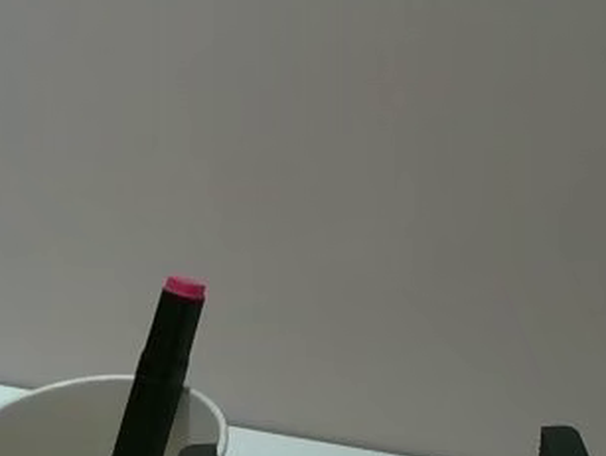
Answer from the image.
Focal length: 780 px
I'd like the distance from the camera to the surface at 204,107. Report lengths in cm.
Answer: 40.9 centimeters
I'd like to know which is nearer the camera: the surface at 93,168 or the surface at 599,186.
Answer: The surface at 599,186
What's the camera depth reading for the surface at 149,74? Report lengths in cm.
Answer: 41.3 centimeters
